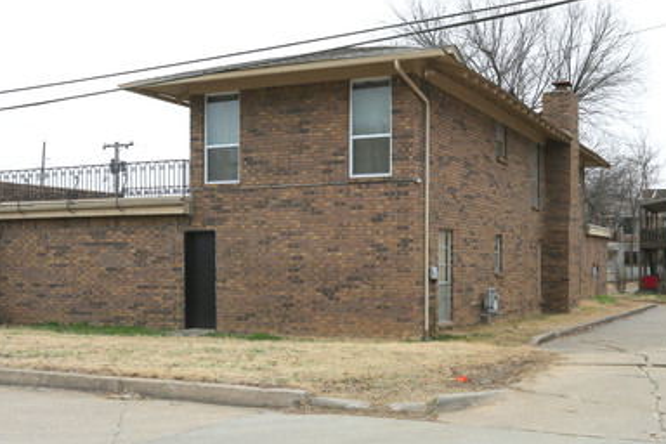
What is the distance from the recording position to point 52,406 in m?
9.41

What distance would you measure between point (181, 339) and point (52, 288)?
6.01m

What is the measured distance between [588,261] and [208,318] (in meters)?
18.0

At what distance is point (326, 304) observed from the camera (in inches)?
617

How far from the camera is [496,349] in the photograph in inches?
498

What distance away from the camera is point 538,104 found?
131 ft

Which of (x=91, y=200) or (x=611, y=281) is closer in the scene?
(x=91, y=200)

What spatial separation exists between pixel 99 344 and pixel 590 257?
2196 centimetres

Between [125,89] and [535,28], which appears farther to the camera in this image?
[535,28]

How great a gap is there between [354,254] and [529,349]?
4.07 metres

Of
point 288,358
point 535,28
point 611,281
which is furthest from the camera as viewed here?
point 611,281

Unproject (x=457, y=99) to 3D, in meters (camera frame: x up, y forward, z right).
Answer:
(2.54, 16.55, 2.57)

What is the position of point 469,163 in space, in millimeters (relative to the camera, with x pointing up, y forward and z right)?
(1243, 17085, 2912)

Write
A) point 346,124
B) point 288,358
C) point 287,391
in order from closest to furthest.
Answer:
1. point 287,391
2. point 288,358
3. point 346,124

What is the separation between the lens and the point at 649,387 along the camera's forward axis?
31.5 feet

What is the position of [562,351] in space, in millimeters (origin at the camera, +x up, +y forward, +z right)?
(-2179, 13454, 3876)

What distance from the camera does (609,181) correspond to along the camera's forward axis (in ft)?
176

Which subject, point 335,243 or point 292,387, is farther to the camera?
point 335,243

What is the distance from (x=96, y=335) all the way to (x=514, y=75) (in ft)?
95.7

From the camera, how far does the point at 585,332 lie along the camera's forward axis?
17.9 m

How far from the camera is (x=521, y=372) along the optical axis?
10704 mm

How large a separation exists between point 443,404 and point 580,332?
9.94m

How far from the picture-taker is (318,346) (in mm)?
13336
